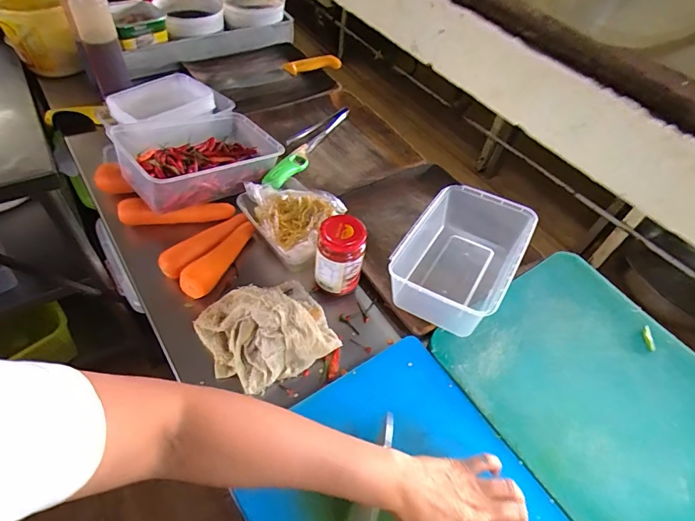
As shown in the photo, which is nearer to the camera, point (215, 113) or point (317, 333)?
point (317, 333)

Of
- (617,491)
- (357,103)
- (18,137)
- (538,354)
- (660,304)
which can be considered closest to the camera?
(617,491)

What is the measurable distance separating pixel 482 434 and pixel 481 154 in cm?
192.5

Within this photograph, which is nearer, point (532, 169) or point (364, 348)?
point (364, 348)

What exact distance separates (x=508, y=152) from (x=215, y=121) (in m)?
1.71

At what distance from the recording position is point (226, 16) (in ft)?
3.57

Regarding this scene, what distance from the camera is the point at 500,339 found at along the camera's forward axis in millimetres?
613

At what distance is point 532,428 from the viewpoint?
1.763 feet

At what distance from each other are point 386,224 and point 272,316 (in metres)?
0.29

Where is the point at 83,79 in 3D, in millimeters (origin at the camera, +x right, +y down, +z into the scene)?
(-596, -410, 945)

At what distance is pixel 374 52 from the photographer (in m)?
2.47

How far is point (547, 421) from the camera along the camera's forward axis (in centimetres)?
54.7

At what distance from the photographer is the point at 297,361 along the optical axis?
1.874 ft

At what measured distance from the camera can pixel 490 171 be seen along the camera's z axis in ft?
7.39

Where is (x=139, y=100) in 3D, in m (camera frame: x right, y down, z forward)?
(-0.411, -0.318, 0.827)

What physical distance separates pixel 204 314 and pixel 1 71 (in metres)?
0.75

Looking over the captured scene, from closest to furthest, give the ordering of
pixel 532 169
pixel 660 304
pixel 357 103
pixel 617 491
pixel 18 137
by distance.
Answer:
1. pixel 617 491
2. pixel 18 137
3. pixel 357 103
4. pixel 660 304
5. pixel 532 169

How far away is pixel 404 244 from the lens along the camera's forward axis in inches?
24.58

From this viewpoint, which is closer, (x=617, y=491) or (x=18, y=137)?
(x=617, y=491)

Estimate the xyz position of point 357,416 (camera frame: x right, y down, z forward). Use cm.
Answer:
(1.2, 19.4, 52.0)

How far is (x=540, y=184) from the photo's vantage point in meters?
2.03

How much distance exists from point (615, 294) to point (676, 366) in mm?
129

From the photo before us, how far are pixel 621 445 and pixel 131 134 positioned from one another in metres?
0.87
